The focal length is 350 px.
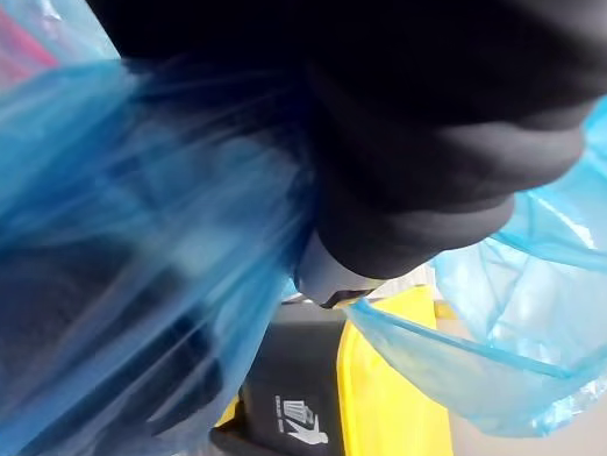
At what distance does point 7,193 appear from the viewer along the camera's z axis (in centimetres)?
9.8

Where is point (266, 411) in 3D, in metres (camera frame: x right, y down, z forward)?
(-0.063, 0.316, 0.602)

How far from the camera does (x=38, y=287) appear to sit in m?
0.10

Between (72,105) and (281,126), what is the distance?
0.06 m

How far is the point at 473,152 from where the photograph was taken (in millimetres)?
53

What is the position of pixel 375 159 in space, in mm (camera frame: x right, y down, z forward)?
(13, -13, 64)

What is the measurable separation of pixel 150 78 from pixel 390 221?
0.209ft

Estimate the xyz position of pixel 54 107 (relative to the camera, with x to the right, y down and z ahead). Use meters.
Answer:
(-0.065, -0.032, 0.098)

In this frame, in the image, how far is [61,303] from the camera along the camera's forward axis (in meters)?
0.10

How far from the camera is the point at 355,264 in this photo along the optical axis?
0.09m

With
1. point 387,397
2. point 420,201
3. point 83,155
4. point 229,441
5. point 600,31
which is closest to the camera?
point 600,31

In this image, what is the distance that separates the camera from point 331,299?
0.381 feet

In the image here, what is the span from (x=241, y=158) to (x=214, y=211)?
1.6cm

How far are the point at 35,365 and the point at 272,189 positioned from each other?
77 millimetres

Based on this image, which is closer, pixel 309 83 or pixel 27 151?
pixel 309 83

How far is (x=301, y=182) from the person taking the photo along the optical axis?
9.5 centimetres

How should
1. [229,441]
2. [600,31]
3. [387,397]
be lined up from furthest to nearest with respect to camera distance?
[229,441] > [387,397] > [600,31]

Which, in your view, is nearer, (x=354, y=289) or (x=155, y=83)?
(x=155, y=83)

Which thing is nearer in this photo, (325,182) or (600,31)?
(600,31)

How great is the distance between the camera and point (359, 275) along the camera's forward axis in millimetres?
96

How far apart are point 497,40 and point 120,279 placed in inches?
3.89

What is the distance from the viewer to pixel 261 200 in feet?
0.32

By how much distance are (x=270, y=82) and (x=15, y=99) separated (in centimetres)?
7.8
